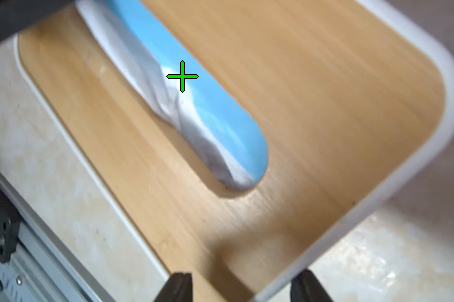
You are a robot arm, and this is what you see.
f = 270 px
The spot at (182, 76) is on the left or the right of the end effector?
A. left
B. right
A.
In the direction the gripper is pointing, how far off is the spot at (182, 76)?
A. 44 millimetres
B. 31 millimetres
A.
